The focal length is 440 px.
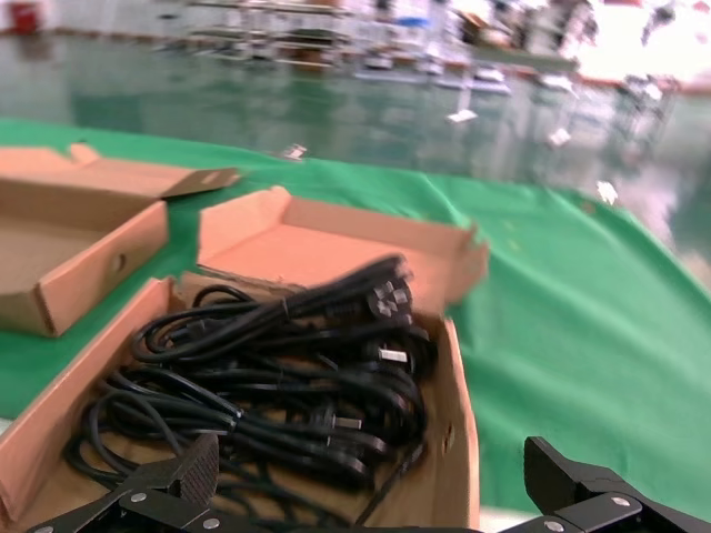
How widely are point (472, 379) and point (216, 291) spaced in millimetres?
224

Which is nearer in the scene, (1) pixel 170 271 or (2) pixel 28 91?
(1) pixel 170 271

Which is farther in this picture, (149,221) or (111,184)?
(111,184)

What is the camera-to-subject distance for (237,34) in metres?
4.827

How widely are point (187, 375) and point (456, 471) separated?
0.188 m

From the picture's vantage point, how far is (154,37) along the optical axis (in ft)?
16.713

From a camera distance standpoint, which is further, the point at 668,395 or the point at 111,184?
the point at 111,184

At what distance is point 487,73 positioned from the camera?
4.270 metres

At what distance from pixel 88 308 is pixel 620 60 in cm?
459.6

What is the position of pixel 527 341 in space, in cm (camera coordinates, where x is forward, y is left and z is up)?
(39.2, -15.3, -6.6)

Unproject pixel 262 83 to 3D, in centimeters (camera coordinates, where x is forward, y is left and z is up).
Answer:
(438.6, 96.2, 187.1)

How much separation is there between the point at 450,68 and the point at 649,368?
4.720 metres

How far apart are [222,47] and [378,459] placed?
5.589 metres

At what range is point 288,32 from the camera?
15.296 ft

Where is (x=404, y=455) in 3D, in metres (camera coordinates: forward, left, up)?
(0.282, -0.031, -0.122)

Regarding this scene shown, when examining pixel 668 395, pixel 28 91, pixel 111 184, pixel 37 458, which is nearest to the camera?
pixel 37 458

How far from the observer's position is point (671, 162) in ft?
10.129

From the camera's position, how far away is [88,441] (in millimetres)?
279

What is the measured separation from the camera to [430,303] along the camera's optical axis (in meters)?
0.387

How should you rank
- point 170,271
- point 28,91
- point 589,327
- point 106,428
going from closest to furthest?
1. point 106,428
2. point 589,327
3. point 170,271
4. point 28,91

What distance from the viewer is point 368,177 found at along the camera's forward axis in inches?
27.34

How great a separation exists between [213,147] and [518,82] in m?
4.659

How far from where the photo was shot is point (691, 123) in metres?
3.786
